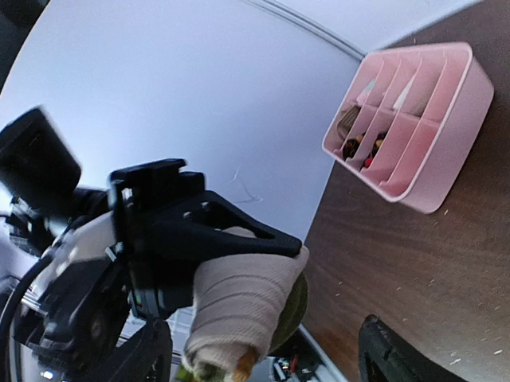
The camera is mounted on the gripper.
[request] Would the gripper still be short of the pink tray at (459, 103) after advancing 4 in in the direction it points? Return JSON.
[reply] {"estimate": true}
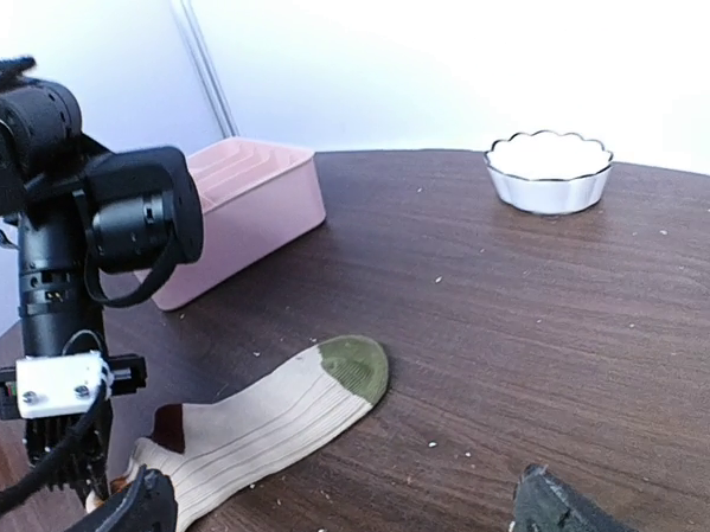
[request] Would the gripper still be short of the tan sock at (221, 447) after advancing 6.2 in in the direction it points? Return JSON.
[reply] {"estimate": false}
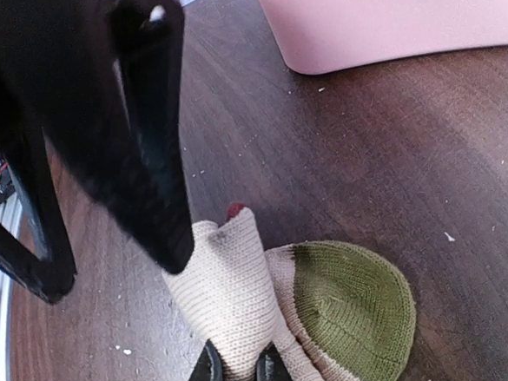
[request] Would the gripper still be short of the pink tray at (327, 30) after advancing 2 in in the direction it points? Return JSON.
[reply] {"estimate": true}
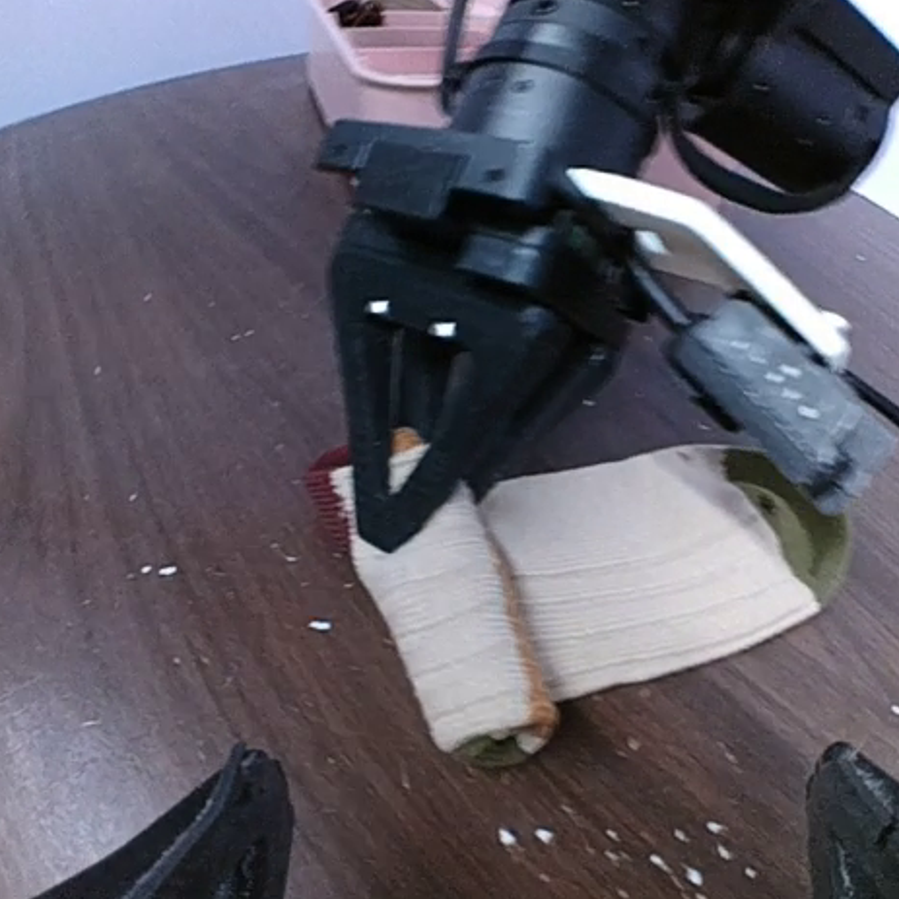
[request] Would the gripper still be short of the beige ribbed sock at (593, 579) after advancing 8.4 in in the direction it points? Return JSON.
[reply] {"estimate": false}
